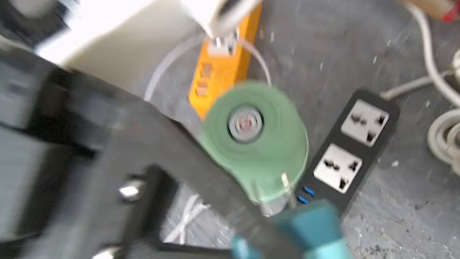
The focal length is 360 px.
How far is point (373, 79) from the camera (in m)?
0.39
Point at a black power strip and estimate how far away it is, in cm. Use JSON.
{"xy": [355, 146], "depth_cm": 33.8}
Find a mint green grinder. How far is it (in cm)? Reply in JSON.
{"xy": [253, 141], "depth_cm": 27.1}
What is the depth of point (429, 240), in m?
0.33
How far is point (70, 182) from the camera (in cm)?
10.9
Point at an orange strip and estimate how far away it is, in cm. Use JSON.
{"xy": [221, 69], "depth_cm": 39.9}
